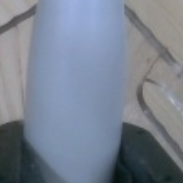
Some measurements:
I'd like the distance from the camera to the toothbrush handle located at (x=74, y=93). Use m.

0.083 meters

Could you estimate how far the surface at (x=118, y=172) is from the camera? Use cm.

9.1 centimeters

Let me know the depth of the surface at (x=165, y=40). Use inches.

9.3 inches

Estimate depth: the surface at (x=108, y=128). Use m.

0.087 meters

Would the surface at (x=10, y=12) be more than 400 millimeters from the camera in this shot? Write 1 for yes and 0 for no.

0

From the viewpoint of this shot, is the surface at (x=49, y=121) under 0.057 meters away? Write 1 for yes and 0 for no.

0

